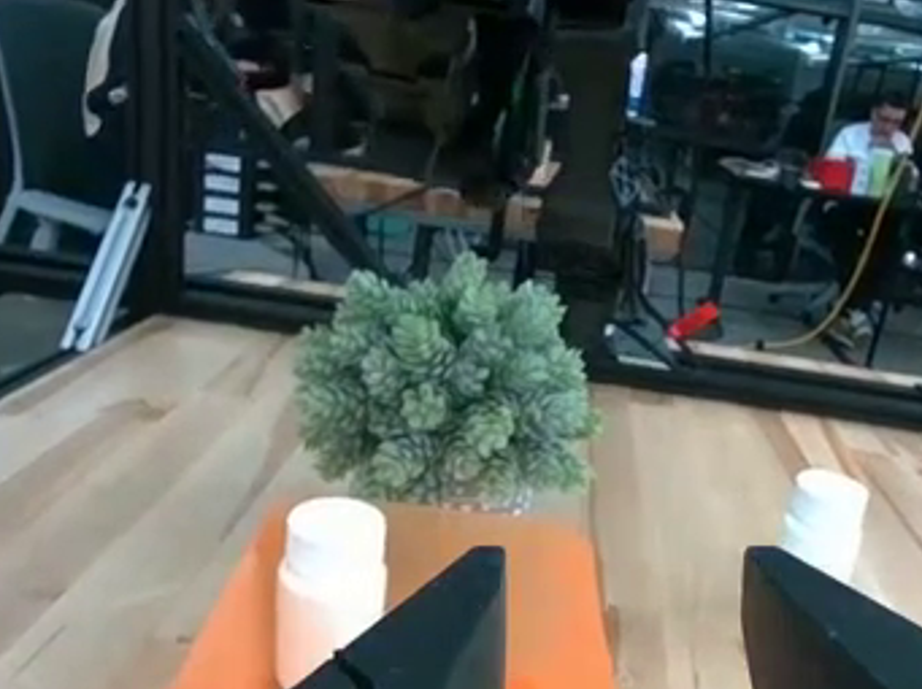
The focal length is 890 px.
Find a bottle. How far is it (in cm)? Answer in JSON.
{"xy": [333, 547], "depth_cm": 31.6}
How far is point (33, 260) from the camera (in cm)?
76.9
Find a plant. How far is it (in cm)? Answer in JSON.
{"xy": [447, 417], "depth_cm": 38.6}
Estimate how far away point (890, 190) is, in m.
3.648
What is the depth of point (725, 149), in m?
4.119
